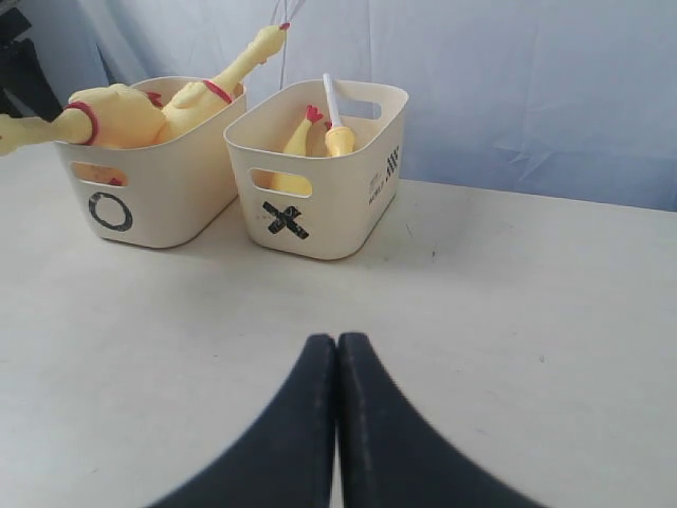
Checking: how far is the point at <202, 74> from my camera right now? 1018 mm
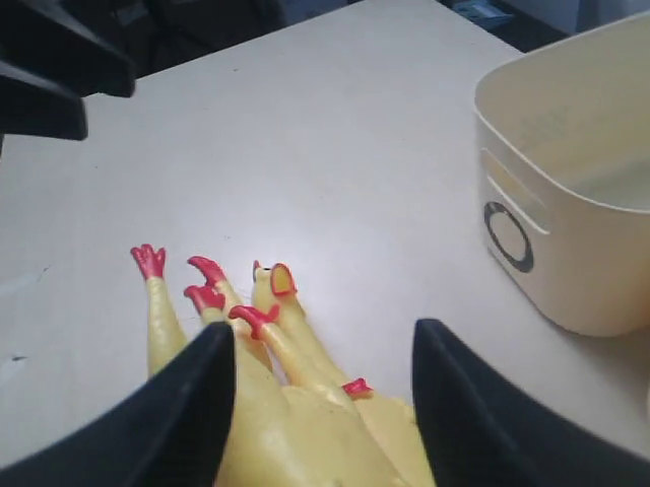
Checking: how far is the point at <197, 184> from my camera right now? 608 mm
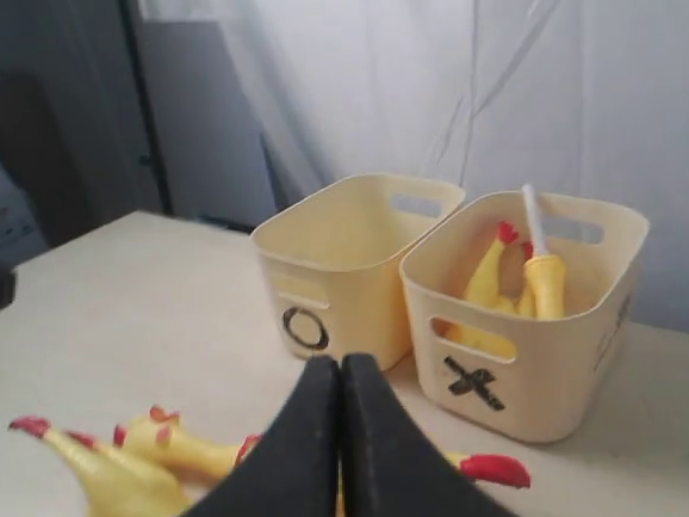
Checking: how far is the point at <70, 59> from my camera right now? 1527 mm
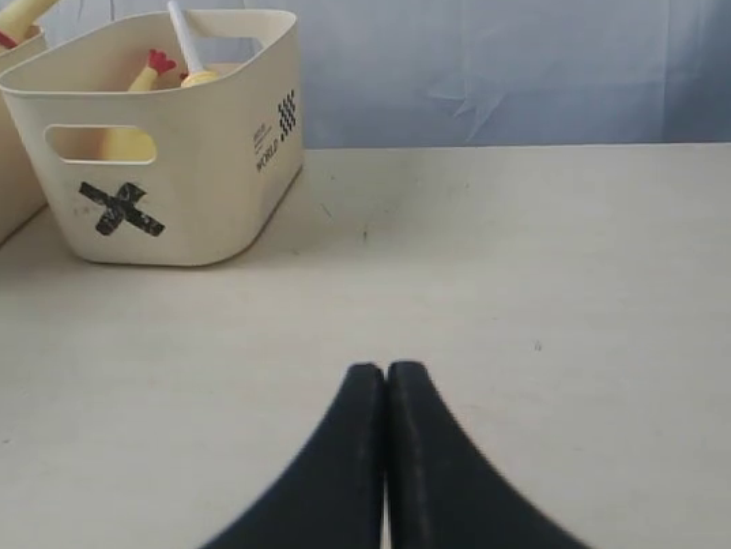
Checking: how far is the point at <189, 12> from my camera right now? 642 mm
